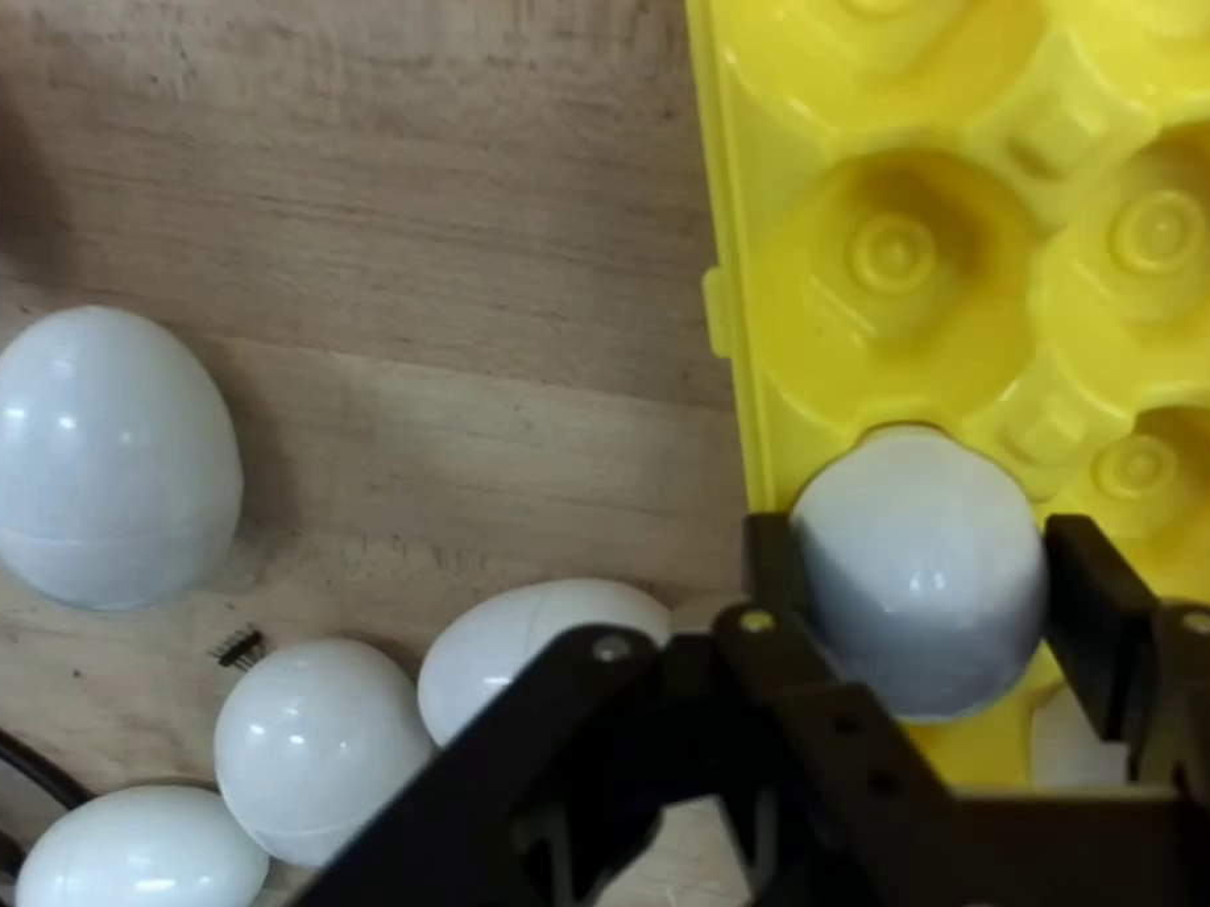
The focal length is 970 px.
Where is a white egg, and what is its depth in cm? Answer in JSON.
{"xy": [104, 466], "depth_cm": 17.8}
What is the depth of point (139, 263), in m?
0.197
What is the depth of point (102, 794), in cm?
28.1
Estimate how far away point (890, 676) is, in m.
0.147
